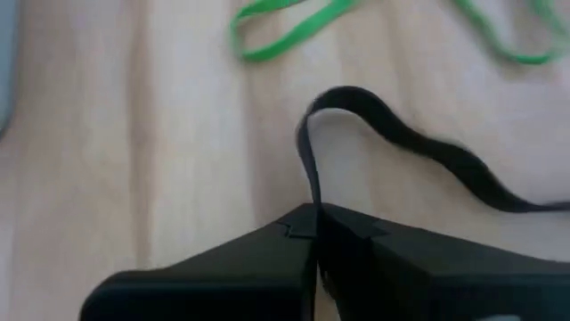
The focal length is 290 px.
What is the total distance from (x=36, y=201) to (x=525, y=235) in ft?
0.638

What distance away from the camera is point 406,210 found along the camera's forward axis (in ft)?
0.372

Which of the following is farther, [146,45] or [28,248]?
[146,45]

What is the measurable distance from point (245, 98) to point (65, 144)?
0.257 feet

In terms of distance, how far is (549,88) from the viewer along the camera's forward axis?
127mm

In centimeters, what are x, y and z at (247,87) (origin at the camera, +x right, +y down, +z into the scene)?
(-1.8, -3.3, 12.7)

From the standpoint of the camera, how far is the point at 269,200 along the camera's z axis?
114 mm

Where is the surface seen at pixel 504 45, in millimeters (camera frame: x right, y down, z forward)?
(101, -55, 132)

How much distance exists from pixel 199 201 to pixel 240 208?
0.017 meters

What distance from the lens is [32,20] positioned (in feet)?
0.442

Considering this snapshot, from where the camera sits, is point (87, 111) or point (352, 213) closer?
point (352, 213)

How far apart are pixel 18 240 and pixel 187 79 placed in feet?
0.301

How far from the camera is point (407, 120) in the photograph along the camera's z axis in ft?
0.404

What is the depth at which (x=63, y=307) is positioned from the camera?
0.346 ft

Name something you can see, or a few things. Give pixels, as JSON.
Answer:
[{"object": "dark band", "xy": [311, 167]}]

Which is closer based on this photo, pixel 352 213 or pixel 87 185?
pixel 352 213

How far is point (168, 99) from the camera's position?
0.126 meters

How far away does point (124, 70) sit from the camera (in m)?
0.129
